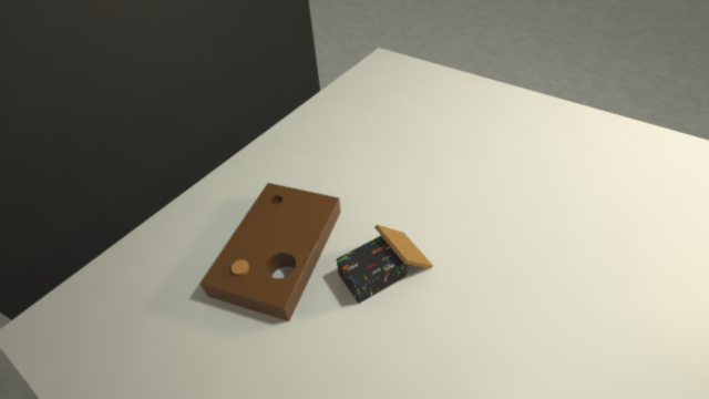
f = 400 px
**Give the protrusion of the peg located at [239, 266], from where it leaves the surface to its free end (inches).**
0.3 in.

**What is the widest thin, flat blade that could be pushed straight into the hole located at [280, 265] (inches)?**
1.8 in.

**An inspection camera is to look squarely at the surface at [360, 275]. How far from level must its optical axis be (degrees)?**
90 deg.

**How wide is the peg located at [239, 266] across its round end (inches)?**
1.0 in.

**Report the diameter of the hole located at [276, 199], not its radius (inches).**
0.9 in.

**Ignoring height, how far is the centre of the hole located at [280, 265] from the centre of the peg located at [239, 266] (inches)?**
2.4 in.

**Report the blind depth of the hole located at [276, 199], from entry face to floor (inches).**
0.5 in.

